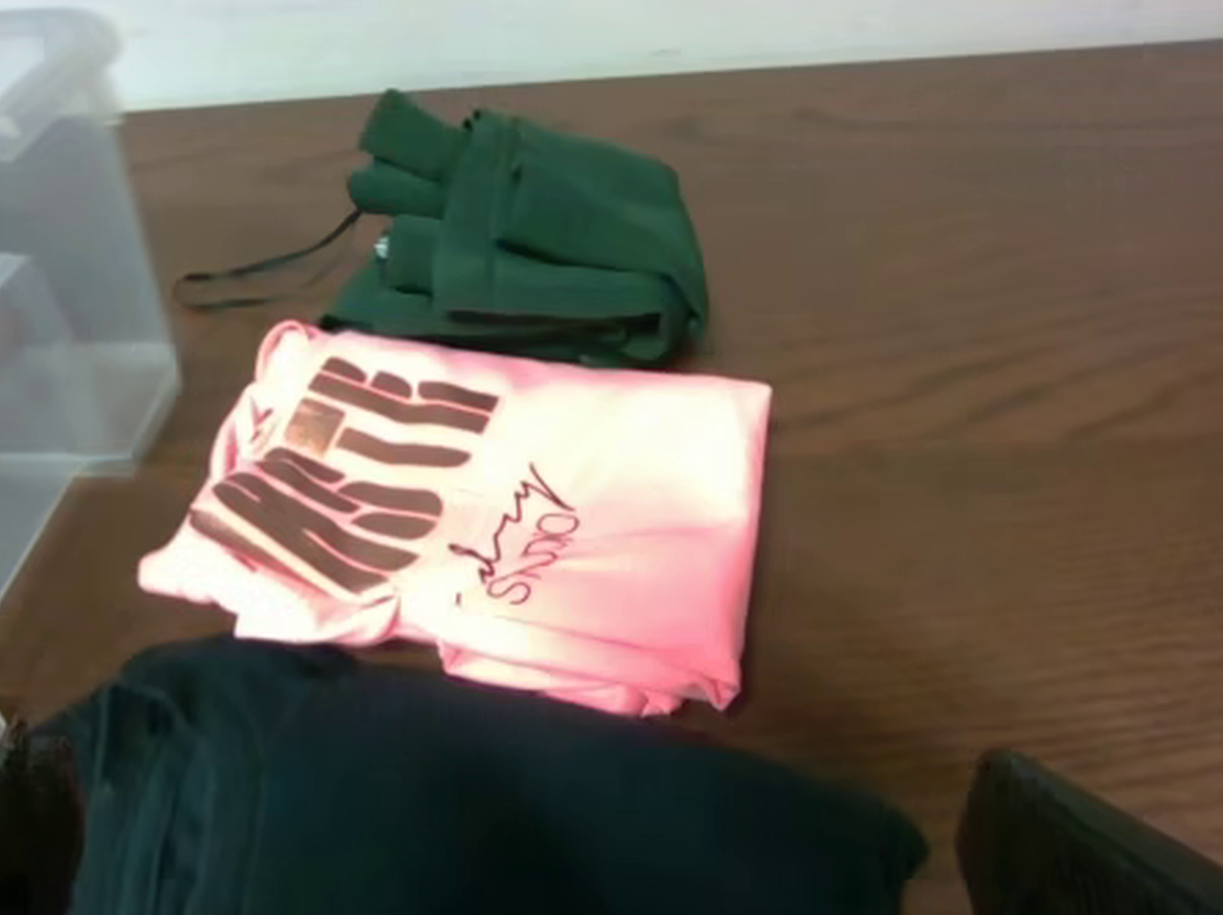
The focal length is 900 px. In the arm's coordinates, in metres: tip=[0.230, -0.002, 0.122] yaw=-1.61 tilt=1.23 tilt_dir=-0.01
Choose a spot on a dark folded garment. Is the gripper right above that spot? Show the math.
Dark folded garment: pixel (419, 784)
Where the gripper would land: below the picture
Gap right in the picture: about -0.034 m
Gap up in the picture: about 0.057 m
Picture right, in the arm's axes = (cos(yaw), sin(yaw)) = (cos(-1.61), sin(-1.61)) = (-0.039, -0.999)
Picture up, in the arm's axes = (-sin(yaw), cos(yaw)) = (0.999, -0.039)
Move = gap right * picture right + gap up * picture up = -0.034 * (-0.039, -0.999) + 0.057 * (0.999, -0.039) = (0.058, 0.032) m
New position = tip + move = (0.230, -0.002) + (0.058, 0.032) = (0.288, 0.030) m
Distance to move = sqrt(0.058^2 + 0.032^2) = 0.066 m
Lined up (within 0.02 m)? 0.066 >= 0.02, so no
